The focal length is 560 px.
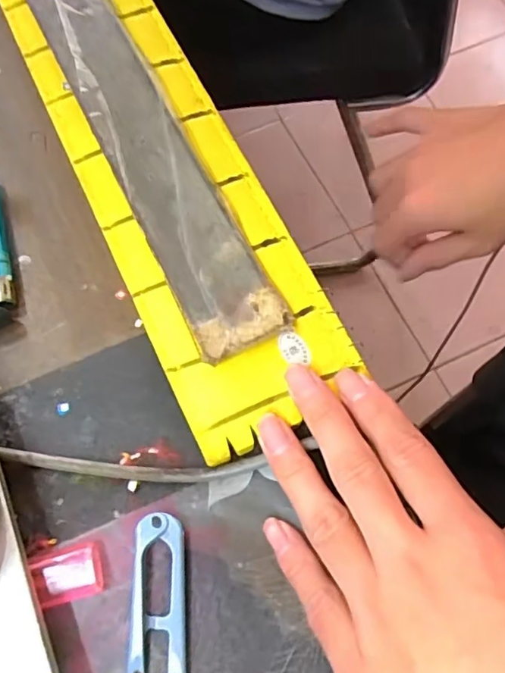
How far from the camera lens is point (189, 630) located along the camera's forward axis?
0.218 metres

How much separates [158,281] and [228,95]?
43.0 centimetres

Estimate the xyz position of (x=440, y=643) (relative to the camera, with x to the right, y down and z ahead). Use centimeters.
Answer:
(5.5, 9.0, 15.9)

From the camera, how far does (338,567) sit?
0.197 metres

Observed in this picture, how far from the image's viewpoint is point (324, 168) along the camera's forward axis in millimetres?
980

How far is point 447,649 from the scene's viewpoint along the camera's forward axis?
0.157m

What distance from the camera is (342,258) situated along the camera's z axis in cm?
101.3

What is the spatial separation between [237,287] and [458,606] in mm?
154

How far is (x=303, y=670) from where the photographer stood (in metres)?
0.212

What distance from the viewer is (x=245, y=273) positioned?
259mm

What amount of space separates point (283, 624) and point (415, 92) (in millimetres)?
627

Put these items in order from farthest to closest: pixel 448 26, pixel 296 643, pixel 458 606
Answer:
pixel 448 26 > pixel 296 643 > pixel 458 606

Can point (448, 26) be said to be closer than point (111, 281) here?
No

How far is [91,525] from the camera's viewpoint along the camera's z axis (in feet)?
0.770

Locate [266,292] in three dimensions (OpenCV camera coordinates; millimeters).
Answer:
(6, -19, 254)

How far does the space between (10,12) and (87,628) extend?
12.80 inches

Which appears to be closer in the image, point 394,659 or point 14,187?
point 394,659

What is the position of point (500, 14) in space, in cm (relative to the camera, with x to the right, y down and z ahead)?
(50.2, -65.0, 114.1)

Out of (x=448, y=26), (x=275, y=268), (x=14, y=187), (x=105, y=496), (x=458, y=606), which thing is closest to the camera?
(x=458, y=606)

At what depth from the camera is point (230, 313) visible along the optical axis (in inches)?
9.89

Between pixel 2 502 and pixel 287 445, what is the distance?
0.113 m

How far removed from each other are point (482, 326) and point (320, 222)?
1.150 feet

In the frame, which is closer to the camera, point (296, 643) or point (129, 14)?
point (296, 643)
